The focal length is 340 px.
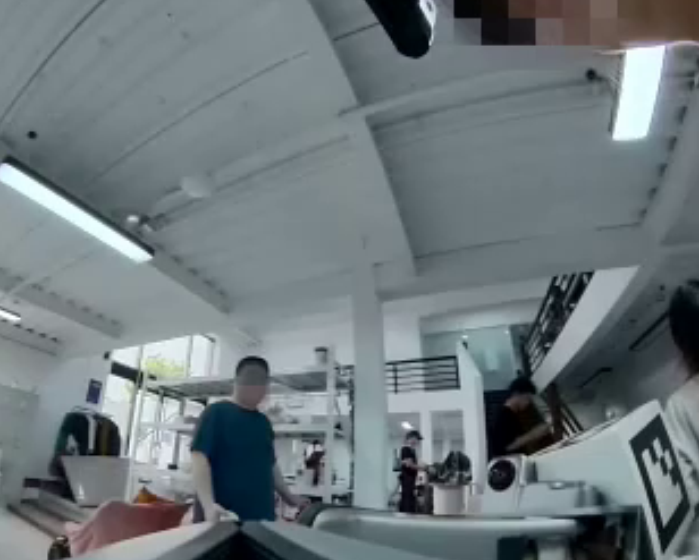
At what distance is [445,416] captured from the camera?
777.8 centimetres

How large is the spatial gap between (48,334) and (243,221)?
14.572 feet

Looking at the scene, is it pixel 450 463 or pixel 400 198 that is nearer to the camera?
pixel 400 198

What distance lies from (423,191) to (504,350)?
24.084 feet

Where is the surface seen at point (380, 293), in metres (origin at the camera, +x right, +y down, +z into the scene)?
(0.263, 0.113, 3.046)

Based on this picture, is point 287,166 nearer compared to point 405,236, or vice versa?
point 287,166

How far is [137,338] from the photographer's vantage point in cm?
383.0

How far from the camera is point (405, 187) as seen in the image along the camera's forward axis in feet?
7.883

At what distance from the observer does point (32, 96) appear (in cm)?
129.9

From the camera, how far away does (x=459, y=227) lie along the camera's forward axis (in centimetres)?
281.1

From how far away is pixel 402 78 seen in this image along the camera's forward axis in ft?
5.586

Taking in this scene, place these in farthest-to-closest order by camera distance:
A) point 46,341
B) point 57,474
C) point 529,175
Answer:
1. point 46,341
2. point 57,474
3. point 529,175

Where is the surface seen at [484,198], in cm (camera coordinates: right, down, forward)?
(95.4, -57.9, 253.0)

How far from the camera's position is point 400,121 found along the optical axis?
195.9 centimetres

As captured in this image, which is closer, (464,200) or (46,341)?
(464,200)

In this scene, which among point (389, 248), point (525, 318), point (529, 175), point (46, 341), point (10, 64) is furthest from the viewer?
point (525, 318)

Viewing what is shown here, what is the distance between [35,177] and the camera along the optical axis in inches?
54.00

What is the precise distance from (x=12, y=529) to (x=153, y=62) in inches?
178.04

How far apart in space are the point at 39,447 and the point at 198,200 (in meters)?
5.038

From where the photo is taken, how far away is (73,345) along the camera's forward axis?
4.290m

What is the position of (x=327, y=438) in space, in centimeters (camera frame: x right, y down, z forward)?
(-9.8, 101.0, 207.4)

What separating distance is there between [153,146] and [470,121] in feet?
5.964

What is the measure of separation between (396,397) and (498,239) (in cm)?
581.6
